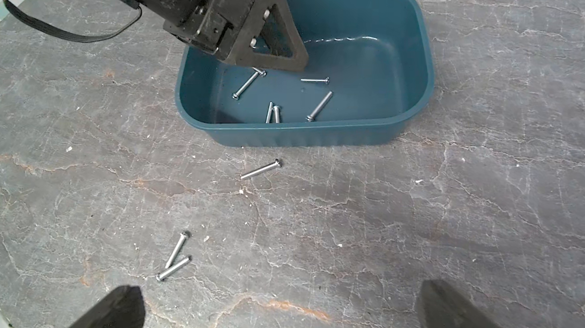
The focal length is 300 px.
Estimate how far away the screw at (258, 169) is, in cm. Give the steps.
True size ≈ 4.6 cm
Edge pixels: (240, 176), (281, 161)
Apparent size = √((281 − 240)² + (176 − 161)²) = 44 px
Distance from the camera = focal length × true size / apparent size = 300 × 4.6 / 44 = 31.4 cm
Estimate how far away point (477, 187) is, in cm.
27.8
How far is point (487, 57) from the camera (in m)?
0.336
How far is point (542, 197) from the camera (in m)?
0.265
